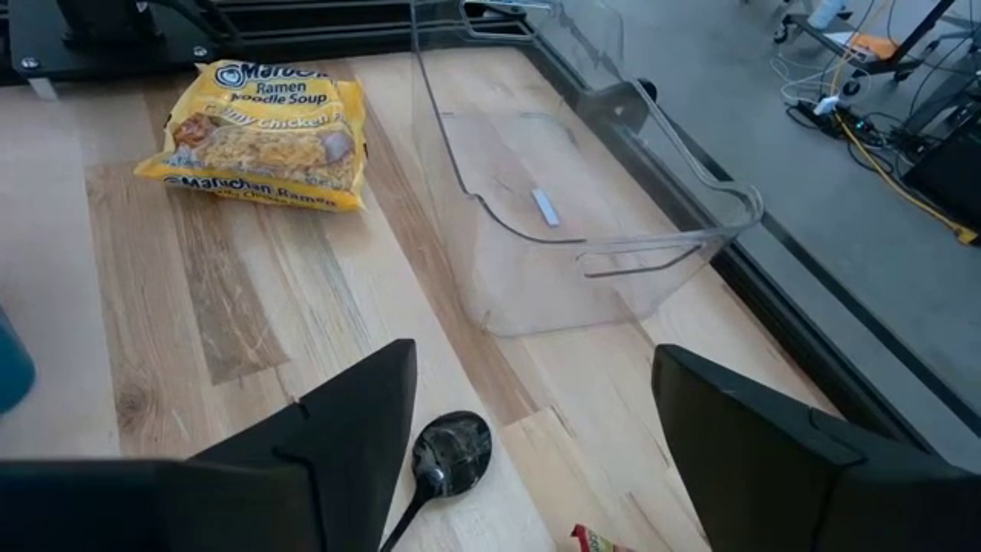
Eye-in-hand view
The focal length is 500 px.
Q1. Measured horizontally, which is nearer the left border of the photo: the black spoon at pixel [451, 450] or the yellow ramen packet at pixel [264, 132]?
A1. The yellow ramen packet.

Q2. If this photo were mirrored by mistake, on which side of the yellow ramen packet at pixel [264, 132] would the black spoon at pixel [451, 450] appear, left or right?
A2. Left.

